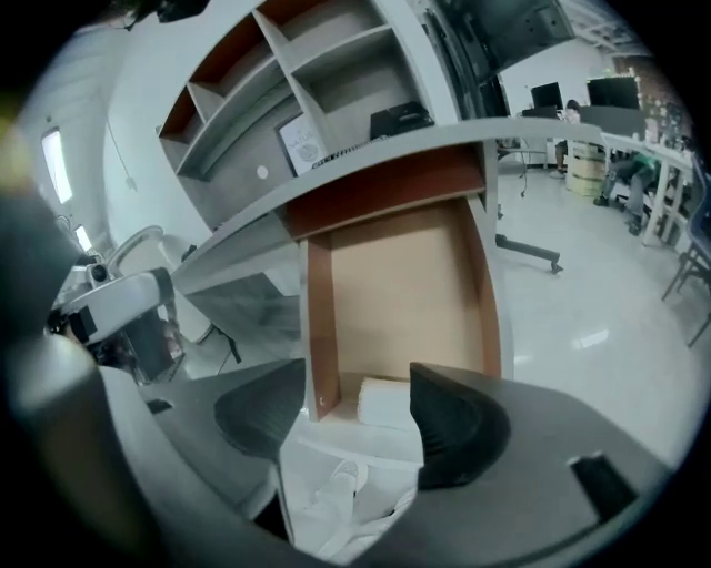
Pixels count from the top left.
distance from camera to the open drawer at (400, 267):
7.5 inches
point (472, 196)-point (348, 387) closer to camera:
point (472, 196)
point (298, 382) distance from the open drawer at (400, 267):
6.0 inches
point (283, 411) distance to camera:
2.7 inches
